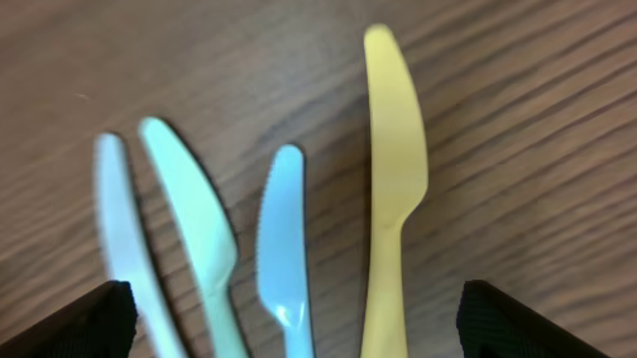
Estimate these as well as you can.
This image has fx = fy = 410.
How far ahead of the fingertips is the pale plastic utensil seen at (282, 239), measured along the gripper's pointing direction?
1. 76 millimetres
2. 21 millimetres
3. 40 millimetres
4. 11 millimetres
1
If I wanted my jaws lined up with the yellow knife, how far would I slide sideways?
1. 46 millimetres left
2. 46 millimetres right
2
Quick one: lateral offset from the jaws to the pale plastic utensil seen at (282, 239)? (in millimeters)
4 millimetres left
If the hand keeps moving straight where it points, how far until the fingertips are level with the yellow knife?
1. 45 millimetres
2. 82 millimetres
2
